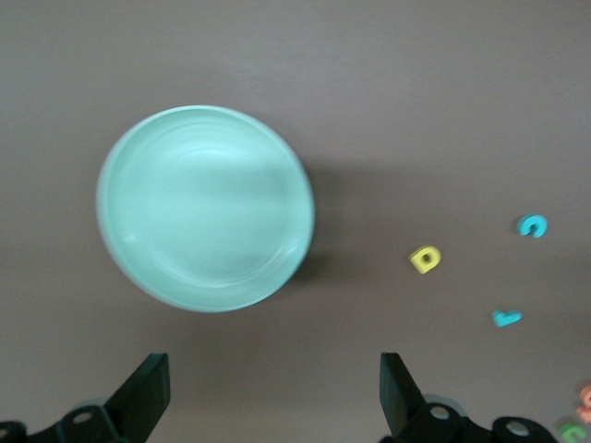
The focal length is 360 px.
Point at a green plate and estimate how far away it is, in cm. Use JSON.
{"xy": [205, 208], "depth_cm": 35.1}
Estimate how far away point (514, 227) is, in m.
0.366
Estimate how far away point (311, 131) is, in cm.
33.8
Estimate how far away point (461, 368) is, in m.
0.412
